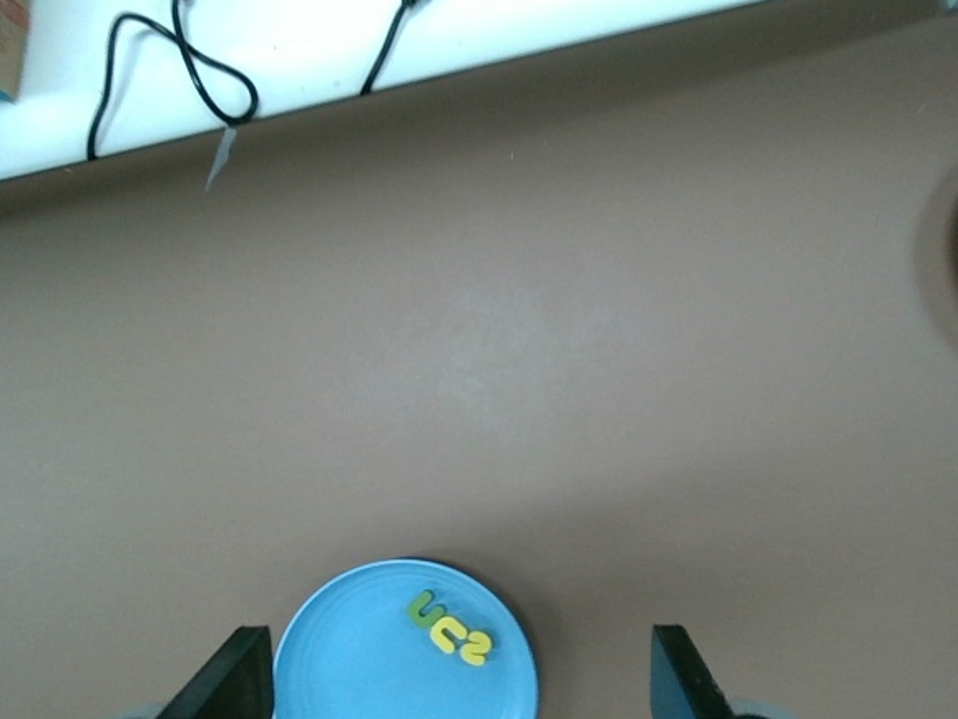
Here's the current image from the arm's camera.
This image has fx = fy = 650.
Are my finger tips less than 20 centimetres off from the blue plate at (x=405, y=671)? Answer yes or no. no
